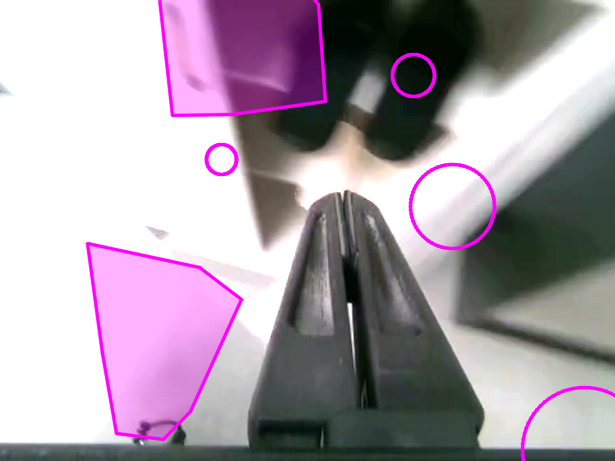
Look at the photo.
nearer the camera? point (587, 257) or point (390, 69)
point (390, 69)
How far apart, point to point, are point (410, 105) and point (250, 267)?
621 millimetres
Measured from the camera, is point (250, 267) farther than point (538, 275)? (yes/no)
yes
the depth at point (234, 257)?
970 millimetres
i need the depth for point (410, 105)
428 millimetres
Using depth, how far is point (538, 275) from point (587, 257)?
115 millimetres
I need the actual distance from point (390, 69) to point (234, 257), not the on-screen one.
635 millimetres
